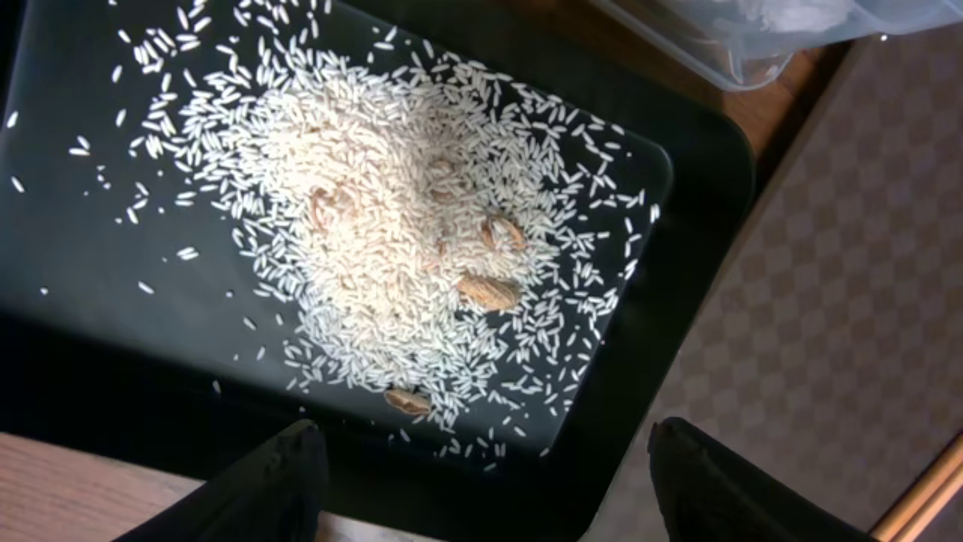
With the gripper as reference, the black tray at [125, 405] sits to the left.
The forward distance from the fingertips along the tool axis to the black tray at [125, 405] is 72 millimeters.
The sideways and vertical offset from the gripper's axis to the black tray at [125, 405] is 137 millimeters left and 56 millimeters down.
